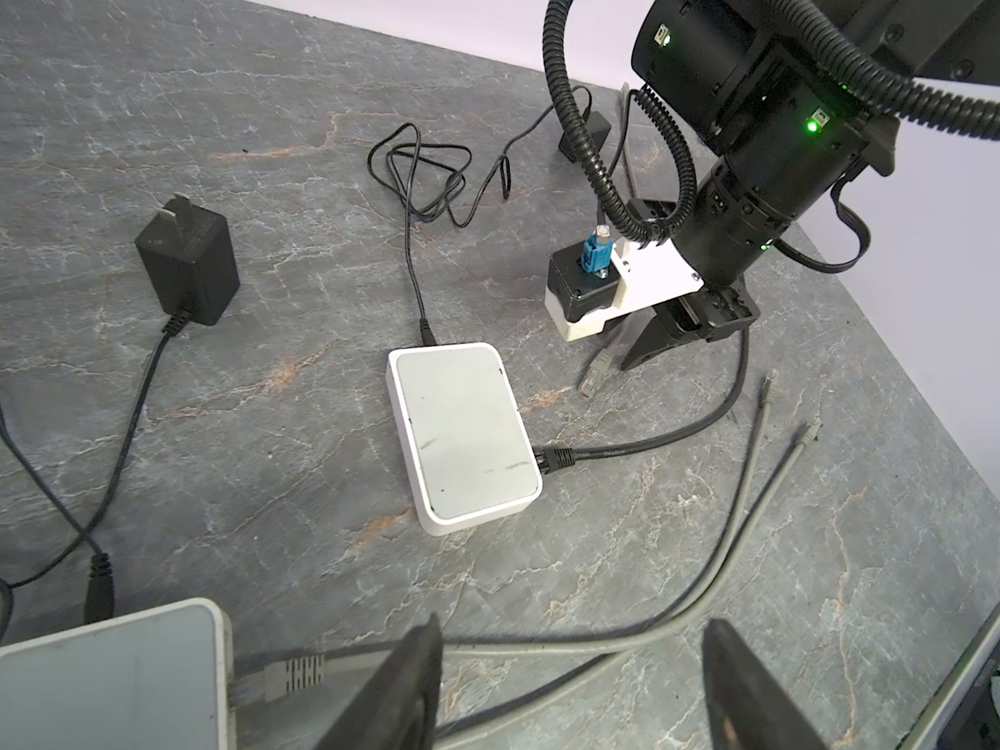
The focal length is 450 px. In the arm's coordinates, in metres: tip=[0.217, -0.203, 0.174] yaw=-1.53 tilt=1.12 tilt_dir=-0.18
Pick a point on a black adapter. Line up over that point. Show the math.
Black adapter: at (186, 243)
Going straight down, the gripper lands at: (417, 699)
Gap right in the image ≈ -0.149 m
Gap up in the image ≈ 0.173 m
Image right, in the arm's axes = (cos(yaw), sin(yaw)) = (cos(-1.53), sin(-1.53)) = (0.041, -0.999)
Image up, in the arm's axes = (-sin(yaw), cos(yaw)) = (0.999, 0.041)
Move = gap right × image right + gap up × image up = -0.149 × (0.041, -0.999) + 0.173 × (0.999, 0.041) = (0.167, 0.156) m
New position = tip + move = (0.217, -0.203) + (0.167, 0.156) = (0.384, -0.047) m
Length of the move = √(0.167² + 0.156²) = 0.229 m
Lined up before moving (within 0.02 m)? 0.229 ≥ 0.02, so no
